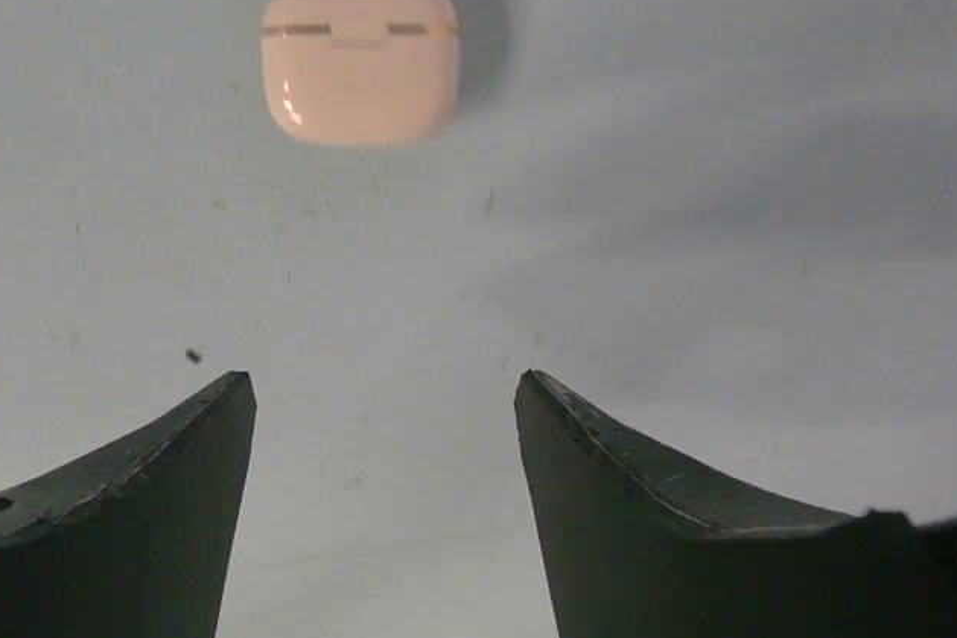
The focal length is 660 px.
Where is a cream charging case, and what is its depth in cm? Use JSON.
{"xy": [359, 26], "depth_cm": 16.8}
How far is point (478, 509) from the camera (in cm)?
23.9
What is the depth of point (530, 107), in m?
0.197
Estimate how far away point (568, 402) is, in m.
0.119
